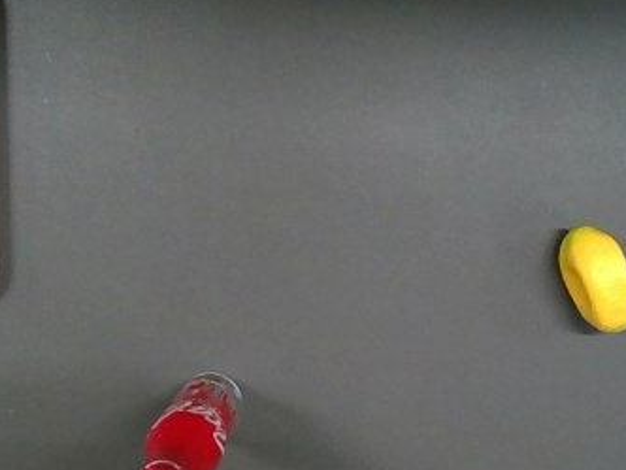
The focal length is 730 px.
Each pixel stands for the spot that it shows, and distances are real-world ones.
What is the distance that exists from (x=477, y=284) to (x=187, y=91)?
280 mm

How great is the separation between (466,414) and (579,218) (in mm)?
185

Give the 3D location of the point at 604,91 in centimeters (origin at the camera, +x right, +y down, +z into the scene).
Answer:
(23.0, -11.3, 57.9)

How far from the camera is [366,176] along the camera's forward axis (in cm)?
58.8

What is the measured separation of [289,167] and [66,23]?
0.682 ft

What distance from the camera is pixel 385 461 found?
1.974 feet

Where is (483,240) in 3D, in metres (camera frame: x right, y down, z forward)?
(0.138, 0.005, 0.588)

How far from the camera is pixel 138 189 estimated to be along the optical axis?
59.3 cm

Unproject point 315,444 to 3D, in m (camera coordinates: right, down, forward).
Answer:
(0.002, 0.177, 0.602)

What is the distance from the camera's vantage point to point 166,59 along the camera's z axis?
1.924 feet

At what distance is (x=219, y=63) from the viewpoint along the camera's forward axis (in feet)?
1.921

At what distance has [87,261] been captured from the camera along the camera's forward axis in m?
0.598

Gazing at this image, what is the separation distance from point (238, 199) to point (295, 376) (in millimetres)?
153

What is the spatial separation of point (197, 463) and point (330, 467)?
0.573 feet

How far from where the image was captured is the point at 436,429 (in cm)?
59.9

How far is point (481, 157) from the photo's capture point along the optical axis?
58.4cm

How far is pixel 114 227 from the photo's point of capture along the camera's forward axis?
59.6 cm

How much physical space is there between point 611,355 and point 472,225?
0.525 feet
